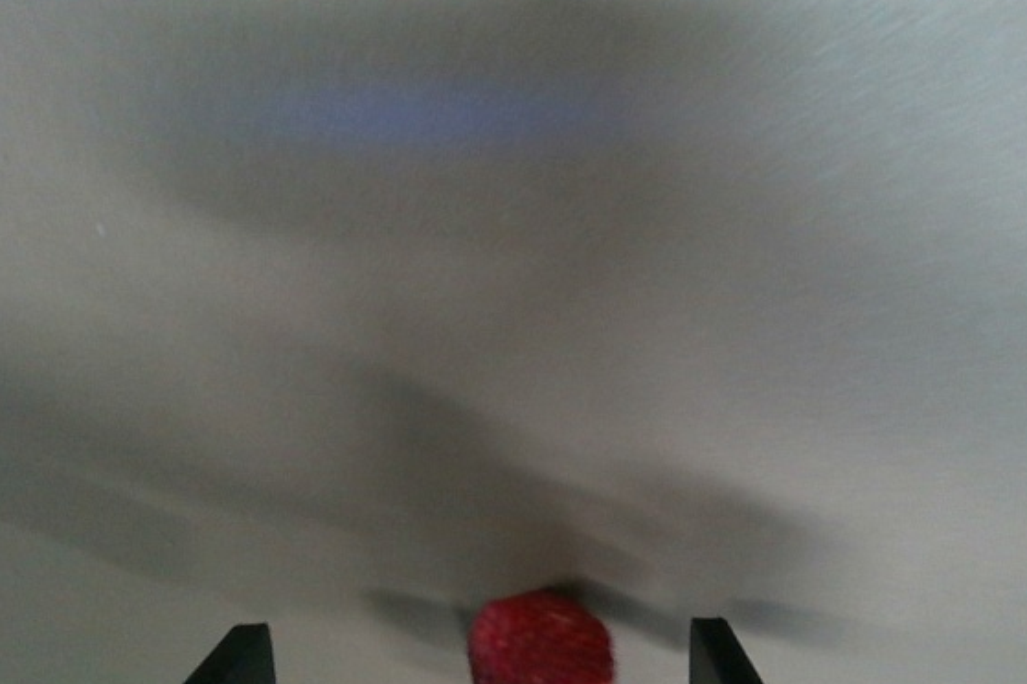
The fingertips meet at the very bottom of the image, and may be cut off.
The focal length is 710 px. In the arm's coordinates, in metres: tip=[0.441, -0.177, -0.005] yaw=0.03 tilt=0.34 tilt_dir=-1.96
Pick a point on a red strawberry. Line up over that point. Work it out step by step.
Red strawberry: at (539, 651)
Spot straight below the gripper: (483, 675)
Gap right in the image ≈ 0.014 m
Gap up in the image ≈ 0.016 m
Image right, in the arm's axes = (cos(yaw), sin(yaw)) = (cos(0.03), sin(0.03)) = (1.000, 0.030)
Image up, in the arm's axes = (-sin(yaw), cos(yaw)) = (-0.030, 1.000)
Move = gap right × image right + gap up × image up = 0.014 × (1.000, 0.030) + 0.016 × (-0.030, 1.000) = (0.014, 0.016) m
Goal = tip + move = (0.441, -0.177) + (0.014, 0.016) = (0.455, -0.161) m
Distance to move = √(0.014² + 0.016²) = 0.021 m
Lined up before the move (within 0.02 m)? 0.021 ≥ 0.02, so no
